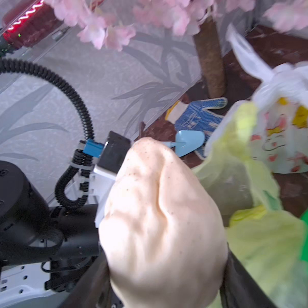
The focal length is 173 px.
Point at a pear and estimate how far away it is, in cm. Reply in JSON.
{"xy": [162, 213], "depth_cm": 7.9}
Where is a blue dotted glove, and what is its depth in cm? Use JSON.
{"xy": [197, 117], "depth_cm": 49.4}
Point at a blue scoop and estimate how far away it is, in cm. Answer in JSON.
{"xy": [188, 142], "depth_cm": 46.9}
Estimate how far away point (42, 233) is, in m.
0.17
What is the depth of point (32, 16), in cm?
26.8
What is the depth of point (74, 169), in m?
0.18
